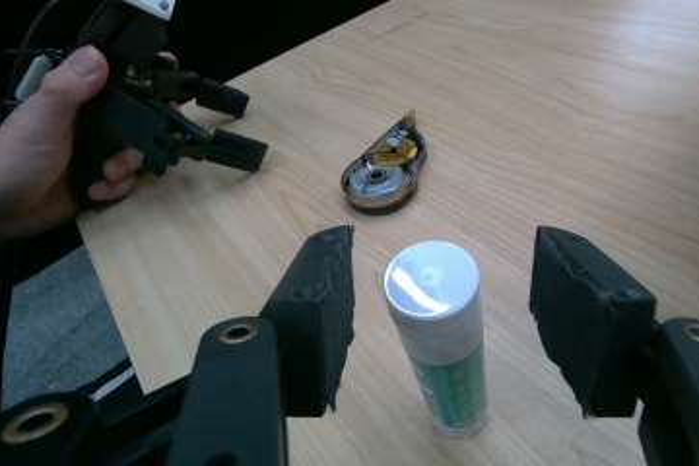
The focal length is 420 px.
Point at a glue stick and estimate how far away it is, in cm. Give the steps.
Position in the image: (437, 336)
Opposite edges: (403, 341), (483, 337)
Size in pixels = √((483 - 403)² + (341 - 337)²) = 80 px
Physical size ≈ 2.4 cm
Distance from the camera = focal length × physical size / size in pixels = 420 × 2.4 / 80 = 12.6 cm
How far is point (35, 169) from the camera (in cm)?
27.1
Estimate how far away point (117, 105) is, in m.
0.264
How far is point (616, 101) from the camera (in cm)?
30.4
